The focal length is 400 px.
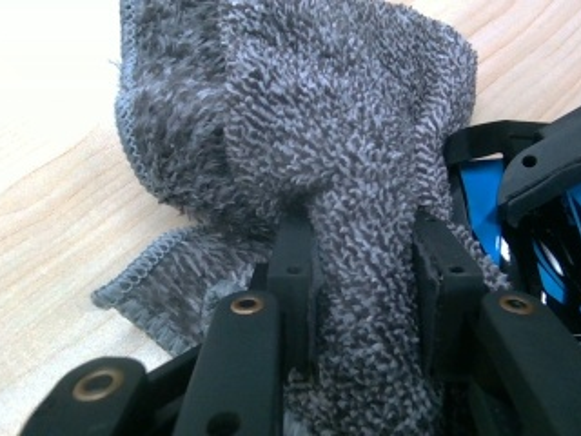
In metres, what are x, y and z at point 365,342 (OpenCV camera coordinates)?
(0.015, 0.025, 0.077)

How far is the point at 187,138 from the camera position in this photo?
85mm

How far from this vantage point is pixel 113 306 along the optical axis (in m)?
0.099

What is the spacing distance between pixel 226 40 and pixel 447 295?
0.218ft

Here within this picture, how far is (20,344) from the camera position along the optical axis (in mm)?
113

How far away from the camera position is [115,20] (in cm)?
17.1

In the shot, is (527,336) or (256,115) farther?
(256,115)

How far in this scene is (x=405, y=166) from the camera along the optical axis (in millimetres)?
88

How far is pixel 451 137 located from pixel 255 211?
0.053m

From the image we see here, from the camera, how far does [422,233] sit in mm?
83

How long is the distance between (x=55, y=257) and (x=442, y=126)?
117mm

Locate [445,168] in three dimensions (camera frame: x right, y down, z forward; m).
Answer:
(0.039, -0.013, 0.097)

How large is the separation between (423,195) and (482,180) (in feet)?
0.055

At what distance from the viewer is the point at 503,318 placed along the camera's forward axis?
0.060 meters

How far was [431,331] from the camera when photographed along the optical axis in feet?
0.237

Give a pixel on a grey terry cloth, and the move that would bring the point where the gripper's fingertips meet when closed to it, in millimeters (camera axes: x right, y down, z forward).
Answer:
[316,109], offset (-13, -30, -30)

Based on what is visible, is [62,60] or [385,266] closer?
[385,266]

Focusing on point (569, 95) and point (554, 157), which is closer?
point (554, 157)
